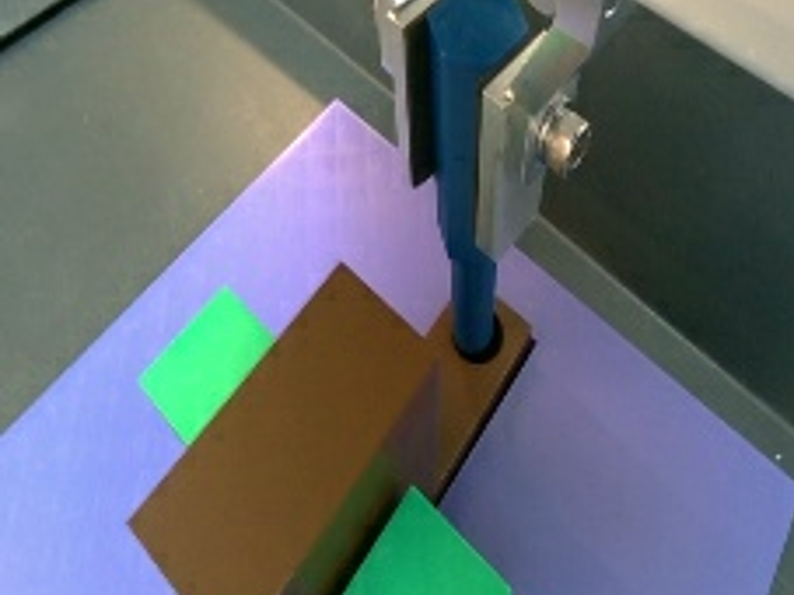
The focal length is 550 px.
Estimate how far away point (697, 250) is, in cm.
25.8
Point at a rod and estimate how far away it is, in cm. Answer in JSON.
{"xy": [466, 222], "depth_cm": 14.8}
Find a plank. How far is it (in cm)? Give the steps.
Location: (299, 502)
Opposite edges: (190, 445), (363, 551)
Span in the image = sqrt((363 - 190)^2 + (551 - 445)^2) = 203 px
Physical span: about 4.2 cm
Distance = focal length * physical span / span in the image = 550 * 4.2 / 203 = 11.4 cm
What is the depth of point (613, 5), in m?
0.101
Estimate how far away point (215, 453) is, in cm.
10.8
